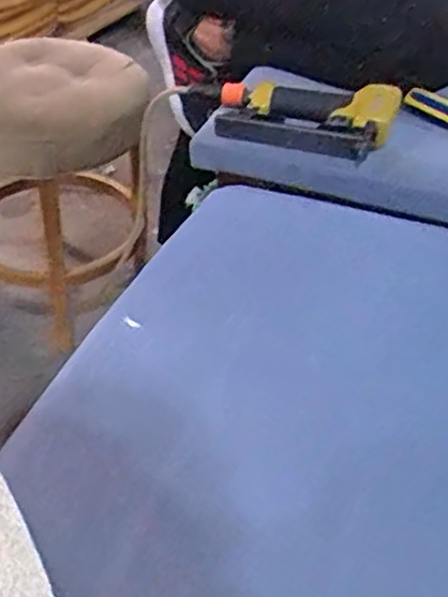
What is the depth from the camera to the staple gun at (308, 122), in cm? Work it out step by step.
Edge pixels: (216, 119), (392, 124)
Physical size across the line of sight ≈ 21.0 cm
Apparent size = √((392 - 216)² + (124 - 119)²) = 176 px
Focal length ≈ 710 px
Distance from the camera = focal length × physical size / apparent size = 710 × 21.0 / 176 = 84.7 cm
